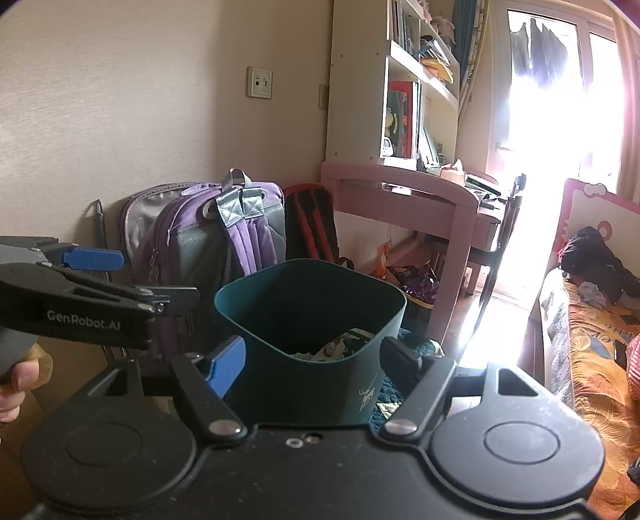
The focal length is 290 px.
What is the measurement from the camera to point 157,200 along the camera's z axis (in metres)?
0.523

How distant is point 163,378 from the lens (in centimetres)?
7.8

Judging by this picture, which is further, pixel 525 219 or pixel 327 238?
pixel 525 219

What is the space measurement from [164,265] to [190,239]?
0.186ft

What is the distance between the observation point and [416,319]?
1.150 meters

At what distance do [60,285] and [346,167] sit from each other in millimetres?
879

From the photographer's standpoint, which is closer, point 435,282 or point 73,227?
point 73,227

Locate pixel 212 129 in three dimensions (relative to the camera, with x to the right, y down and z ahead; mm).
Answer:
(-235, -331, 605)

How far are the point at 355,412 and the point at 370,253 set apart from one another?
1158 mm

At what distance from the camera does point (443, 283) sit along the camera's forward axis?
2.618ft

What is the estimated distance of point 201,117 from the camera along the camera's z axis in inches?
22.50

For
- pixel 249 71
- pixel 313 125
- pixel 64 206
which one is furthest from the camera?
pixel 313 125

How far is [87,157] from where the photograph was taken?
400mm

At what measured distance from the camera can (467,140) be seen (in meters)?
1.640

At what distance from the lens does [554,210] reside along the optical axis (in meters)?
1.446

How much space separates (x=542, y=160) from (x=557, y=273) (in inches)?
30.54

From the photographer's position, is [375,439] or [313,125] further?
[313,125]

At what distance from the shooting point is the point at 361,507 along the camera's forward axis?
37 mm

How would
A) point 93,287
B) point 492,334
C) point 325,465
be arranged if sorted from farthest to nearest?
point 492,334 > point 93,287 > point 325,465

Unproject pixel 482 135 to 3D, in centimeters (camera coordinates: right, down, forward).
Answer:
(110.0, -90.0, 158.1)

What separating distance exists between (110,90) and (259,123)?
1.326 ft

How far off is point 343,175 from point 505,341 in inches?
52.71

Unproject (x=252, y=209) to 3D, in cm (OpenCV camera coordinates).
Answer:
(-10.9, -11.0, 50.9)
